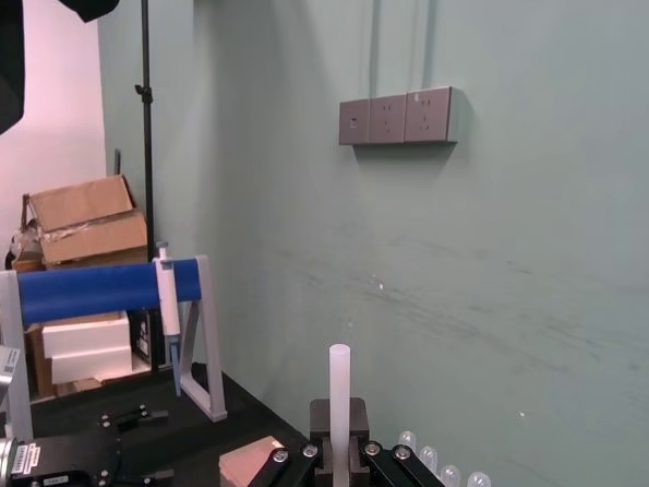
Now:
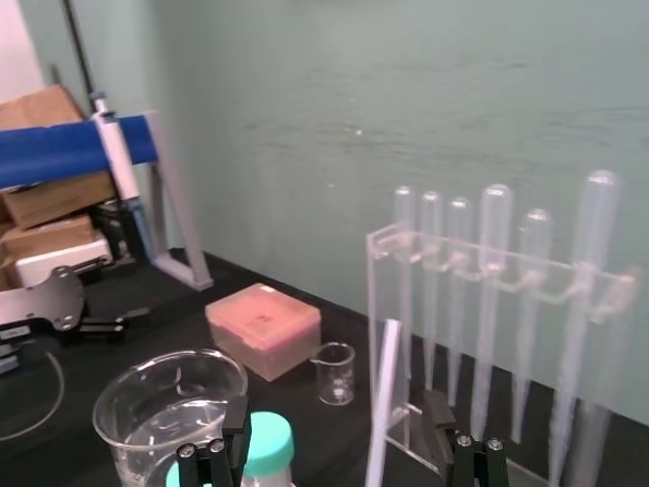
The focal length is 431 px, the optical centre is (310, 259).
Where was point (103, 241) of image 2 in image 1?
[126, 321]
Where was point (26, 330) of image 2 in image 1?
[65, 479]
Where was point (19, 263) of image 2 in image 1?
[45, 331]
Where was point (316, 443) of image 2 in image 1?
out of view
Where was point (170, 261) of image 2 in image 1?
[191, 382]
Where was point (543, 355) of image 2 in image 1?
out of view
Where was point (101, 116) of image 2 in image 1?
[161, 263]
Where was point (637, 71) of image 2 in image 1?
[626, 306]
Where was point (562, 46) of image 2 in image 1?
[563, 267]
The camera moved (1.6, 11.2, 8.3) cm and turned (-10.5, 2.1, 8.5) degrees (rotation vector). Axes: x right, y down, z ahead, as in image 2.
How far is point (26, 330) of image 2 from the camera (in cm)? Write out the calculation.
Match in image 1: (65, 479)
Lens distortion: small
With the camera's turn undone = (65, 479) rotated by (10.5, -2.1, -8.5) degrees = (92, 422)
Shift in y = 422 - 330 = 92 px
Pixels from centre = 422 - 259 = 163 px
Depth = (focal length * move down - pixels from centre * move ahead) / shift = (431 * 11.2 - 163 * 8.3) / 92 = (4827.2 - 1352.9) / 92 = 3474.3 / 92 = 37.8 cm
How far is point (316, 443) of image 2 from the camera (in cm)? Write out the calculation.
Match in image 1: out of view, so can't triangulate
Depth: about 37.5 cm
